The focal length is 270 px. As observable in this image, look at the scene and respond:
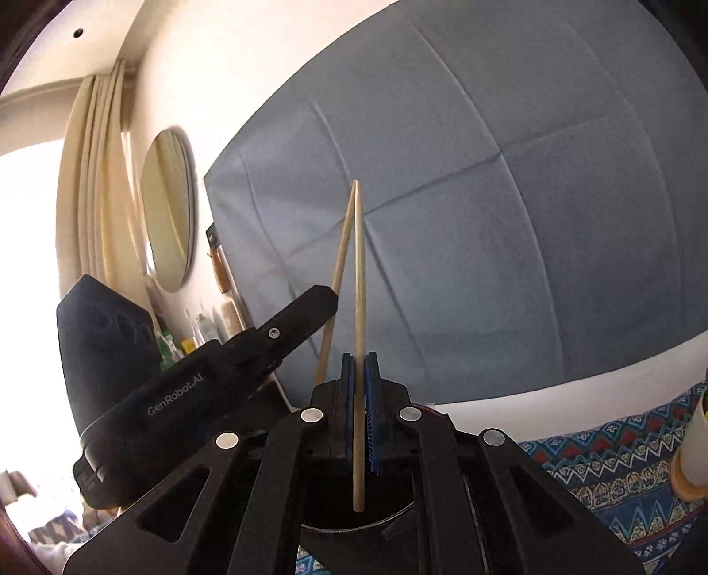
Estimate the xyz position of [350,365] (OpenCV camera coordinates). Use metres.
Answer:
(-0.001, 0.030, 0.113)

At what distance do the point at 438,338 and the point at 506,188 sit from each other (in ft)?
0.697

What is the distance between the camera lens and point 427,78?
25.9 cm

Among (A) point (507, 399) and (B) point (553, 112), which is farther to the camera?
(A) point (507, 399)

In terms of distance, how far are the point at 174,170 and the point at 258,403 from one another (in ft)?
2.313

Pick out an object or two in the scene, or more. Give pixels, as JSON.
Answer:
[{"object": "patterned tablecloth", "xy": [611, 460]}]

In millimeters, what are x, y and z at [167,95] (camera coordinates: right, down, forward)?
(-680, -729, 621)

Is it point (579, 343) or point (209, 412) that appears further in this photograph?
point (579, 343)

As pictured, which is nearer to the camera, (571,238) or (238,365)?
(238,365)

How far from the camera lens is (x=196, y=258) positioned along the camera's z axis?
0.678 meters

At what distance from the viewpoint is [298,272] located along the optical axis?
1.538ft

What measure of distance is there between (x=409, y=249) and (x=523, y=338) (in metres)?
0.187

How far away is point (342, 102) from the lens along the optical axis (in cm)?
33.1

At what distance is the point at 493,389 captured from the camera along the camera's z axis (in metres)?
0.332

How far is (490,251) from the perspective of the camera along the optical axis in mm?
288

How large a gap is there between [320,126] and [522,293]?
0.368 m

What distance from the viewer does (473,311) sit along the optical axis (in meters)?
0.319

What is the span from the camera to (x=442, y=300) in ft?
1.110
